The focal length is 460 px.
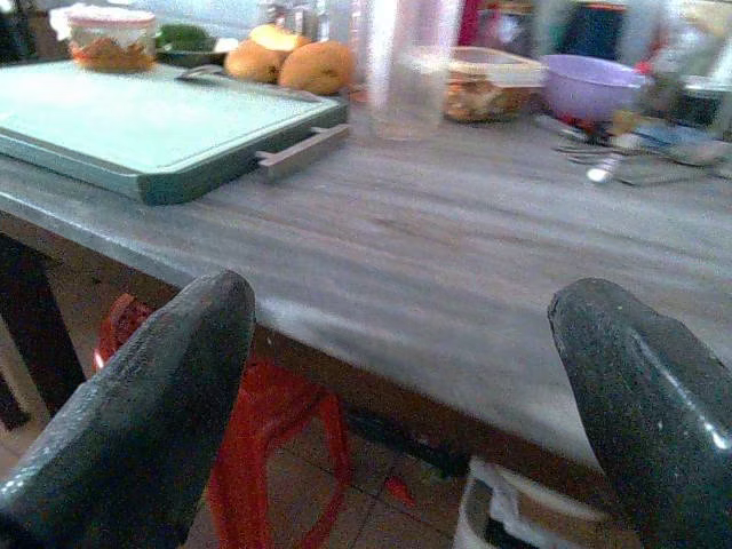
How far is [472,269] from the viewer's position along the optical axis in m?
0.274

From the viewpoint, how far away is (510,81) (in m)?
0.513

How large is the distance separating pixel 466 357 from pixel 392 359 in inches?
1.30

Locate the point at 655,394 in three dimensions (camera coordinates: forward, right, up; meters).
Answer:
(0.066, 0.042, -0.018)

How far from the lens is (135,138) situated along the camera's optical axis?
36.2cm

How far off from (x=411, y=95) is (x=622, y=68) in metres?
0.329

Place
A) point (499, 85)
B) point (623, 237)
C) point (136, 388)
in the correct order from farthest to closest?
1. point (499, 85)
2. point (623, 237)
3. point (136, 388)

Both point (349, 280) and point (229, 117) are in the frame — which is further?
point (229, 117)

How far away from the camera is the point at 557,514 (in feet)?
1.997

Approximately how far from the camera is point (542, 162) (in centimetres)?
44.5

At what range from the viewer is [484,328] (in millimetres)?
228

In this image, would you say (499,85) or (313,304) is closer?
(313,304)

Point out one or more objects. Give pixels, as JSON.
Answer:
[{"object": "clear cup", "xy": [399, 74]}]

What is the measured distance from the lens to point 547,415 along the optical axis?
0.615 ft

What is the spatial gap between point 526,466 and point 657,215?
0.858 ft

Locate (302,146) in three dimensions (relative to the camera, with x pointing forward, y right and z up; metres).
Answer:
(0.389, -0.052, 0.101)

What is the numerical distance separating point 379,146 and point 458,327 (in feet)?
0.879

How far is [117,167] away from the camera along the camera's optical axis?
1.030 feet
